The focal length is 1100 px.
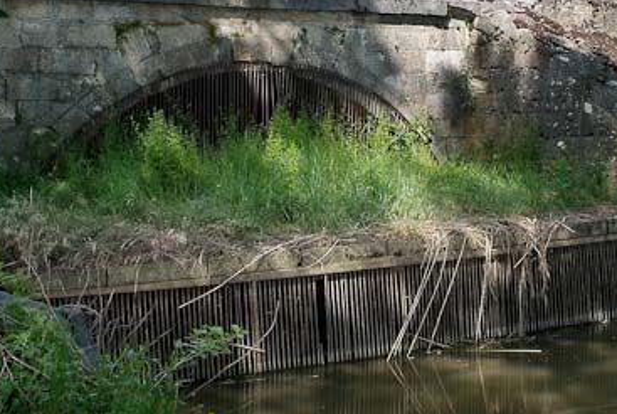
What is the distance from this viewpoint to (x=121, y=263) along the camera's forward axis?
8172mm

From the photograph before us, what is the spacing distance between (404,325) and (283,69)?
157 inches

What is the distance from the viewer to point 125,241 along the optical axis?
27.5 ft

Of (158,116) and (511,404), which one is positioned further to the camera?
(158,116)

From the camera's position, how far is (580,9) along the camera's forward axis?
647 inches

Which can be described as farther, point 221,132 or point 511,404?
point 221,132

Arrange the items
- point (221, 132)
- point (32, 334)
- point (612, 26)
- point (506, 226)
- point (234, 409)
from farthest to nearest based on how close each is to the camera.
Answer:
point (612, 26), point (221, 132), point (506, 226), point (234, 409), point (32, 334)

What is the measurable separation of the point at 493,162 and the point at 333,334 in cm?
414

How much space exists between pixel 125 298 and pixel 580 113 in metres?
6.05

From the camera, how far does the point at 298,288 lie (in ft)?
29.8

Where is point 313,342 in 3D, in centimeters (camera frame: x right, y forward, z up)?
(4, 924, -112)

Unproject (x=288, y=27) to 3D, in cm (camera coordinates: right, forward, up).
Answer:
(-23, 1213, 200)

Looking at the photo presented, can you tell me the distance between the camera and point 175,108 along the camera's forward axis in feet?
39.4

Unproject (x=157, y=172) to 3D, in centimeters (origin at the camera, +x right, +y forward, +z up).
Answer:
(-146, 1056, 33)

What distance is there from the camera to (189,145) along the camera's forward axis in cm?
1132

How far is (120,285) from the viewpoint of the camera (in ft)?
26.8

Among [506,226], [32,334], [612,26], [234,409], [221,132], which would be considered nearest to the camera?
[32,334]

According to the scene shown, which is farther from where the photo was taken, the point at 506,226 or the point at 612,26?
the point at 612,26

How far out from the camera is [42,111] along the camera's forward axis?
10820 millimetres

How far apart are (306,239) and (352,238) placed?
1.49 feet

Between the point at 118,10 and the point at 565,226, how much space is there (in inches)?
194

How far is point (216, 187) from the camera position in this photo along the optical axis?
401 inches

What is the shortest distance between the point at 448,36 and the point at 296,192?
416 cm
